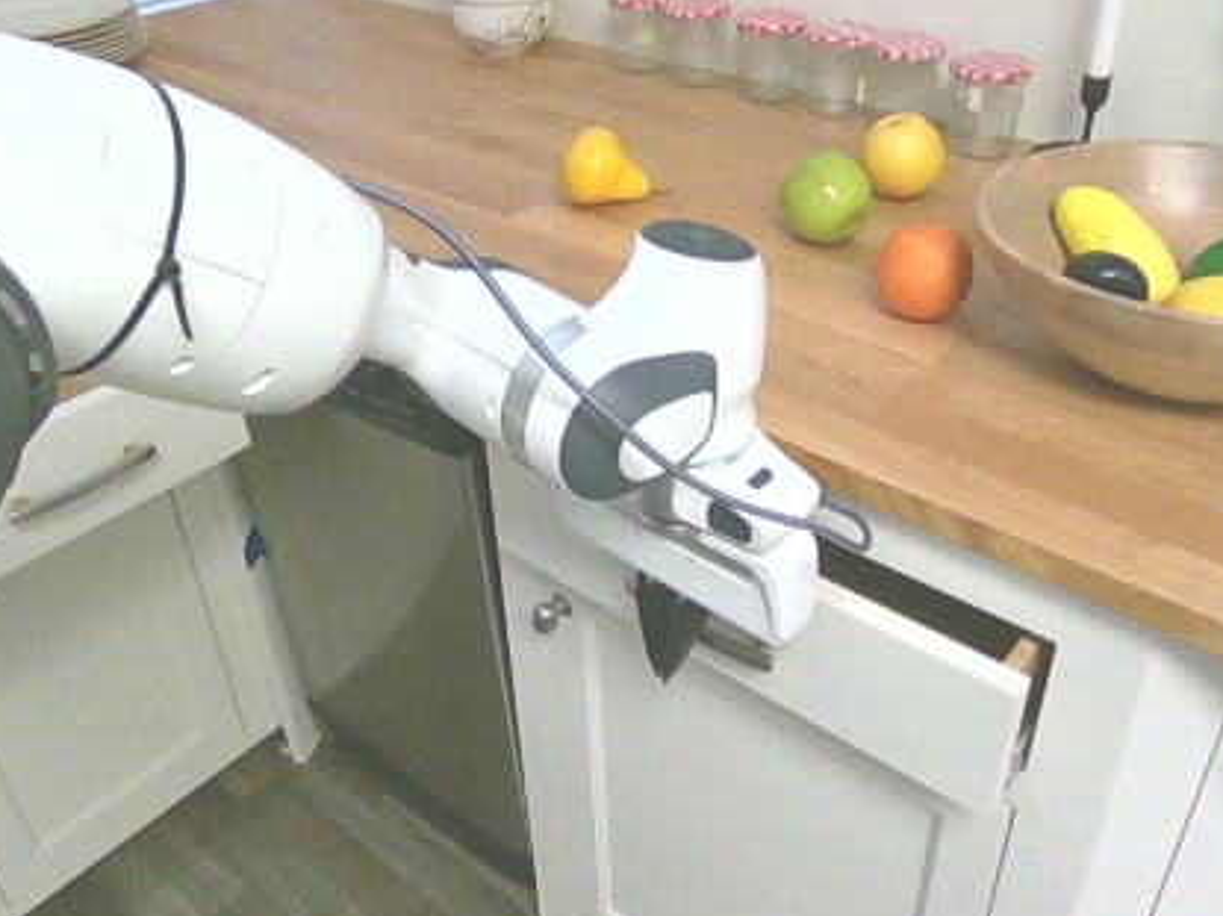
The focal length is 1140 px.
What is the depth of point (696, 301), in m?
0.614
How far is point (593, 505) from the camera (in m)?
0.789
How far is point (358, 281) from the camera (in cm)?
42.0
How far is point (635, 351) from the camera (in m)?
0.589
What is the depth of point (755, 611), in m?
0.715
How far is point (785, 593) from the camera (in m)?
0.685
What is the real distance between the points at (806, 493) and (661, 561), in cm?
12.3
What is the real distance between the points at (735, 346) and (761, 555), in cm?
13.1
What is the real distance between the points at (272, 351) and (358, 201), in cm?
6.8
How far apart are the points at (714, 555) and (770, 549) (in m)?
0.055
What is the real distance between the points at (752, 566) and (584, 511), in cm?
14.6
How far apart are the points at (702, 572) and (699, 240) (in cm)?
23.1
